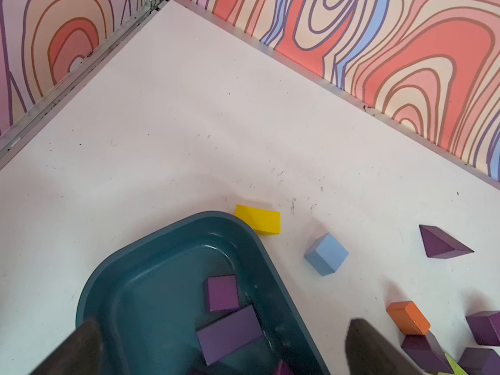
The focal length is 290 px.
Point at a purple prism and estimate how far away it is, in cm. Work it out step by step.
Location: (237, 329)
Endpoints: (201, 349), (256, 319)
Size in the image = sqrt((256 - 201)^2 + (349 - 319)^2) = 63 px
Real size: about 6.0 cm
Distance = focal length * real size / size in the image = 290 * 6.0 / 63 = 27.6 cm
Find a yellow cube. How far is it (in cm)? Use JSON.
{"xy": [263, 221], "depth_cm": 33.8}
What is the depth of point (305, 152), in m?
0.410
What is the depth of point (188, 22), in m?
0.469
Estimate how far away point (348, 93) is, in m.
0.503
